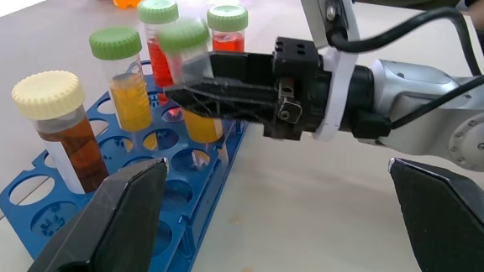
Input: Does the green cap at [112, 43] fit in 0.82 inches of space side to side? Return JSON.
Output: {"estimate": false}
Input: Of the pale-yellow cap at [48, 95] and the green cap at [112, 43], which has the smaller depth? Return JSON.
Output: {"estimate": "pale-yellow cap"}
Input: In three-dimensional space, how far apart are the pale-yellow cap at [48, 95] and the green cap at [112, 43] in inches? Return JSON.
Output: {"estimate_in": 2.4}
